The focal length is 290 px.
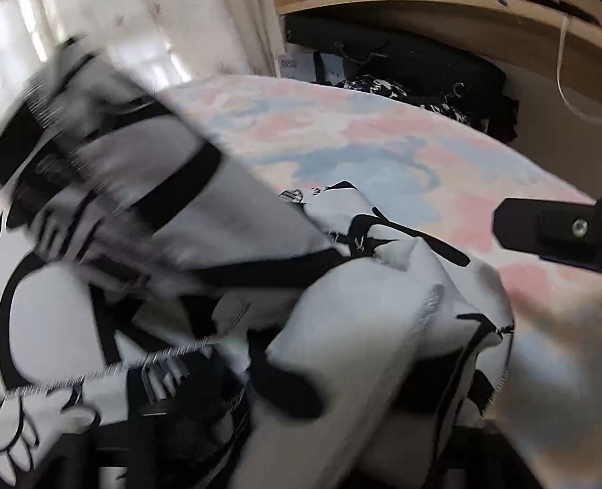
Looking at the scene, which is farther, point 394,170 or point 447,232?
point 394,170

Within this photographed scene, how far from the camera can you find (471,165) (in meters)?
0.289

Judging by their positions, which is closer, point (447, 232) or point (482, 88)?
point (447, 232)

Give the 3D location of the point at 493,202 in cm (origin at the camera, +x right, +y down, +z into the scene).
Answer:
(18.4, -4.5, 23.7)

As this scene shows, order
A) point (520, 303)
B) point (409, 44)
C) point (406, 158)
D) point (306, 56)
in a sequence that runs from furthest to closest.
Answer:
point (306, 56) → point (409, 44) → point (406, 158) → point (520, 303)

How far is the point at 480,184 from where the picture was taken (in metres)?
0.261

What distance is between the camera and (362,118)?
0.410m

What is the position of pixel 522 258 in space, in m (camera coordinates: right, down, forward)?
(0.176, 0.005, 0.185)

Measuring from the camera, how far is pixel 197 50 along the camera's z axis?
98.3 centimetres

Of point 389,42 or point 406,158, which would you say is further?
point 389,42

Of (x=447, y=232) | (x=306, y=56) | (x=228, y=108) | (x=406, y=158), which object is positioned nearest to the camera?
(x=447, y=232)

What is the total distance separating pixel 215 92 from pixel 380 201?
0.649 m

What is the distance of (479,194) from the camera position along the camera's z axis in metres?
0.249

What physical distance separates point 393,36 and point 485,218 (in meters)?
0.717

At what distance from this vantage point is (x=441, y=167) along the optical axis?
0.948ft

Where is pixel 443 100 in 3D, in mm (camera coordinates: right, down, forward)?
(389, -401, 668)

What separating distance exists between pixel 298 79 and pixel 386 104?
84.9cm

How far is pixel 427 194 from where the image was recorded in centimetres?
25.8

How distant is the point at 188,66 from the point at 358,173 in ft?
3.846

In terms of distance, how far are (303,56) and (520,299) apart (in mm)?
1190

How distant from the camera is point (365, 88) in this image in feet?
2.554

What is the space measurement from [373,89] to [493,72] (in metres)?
0.360

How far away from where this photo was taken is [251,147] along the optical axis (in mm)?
385
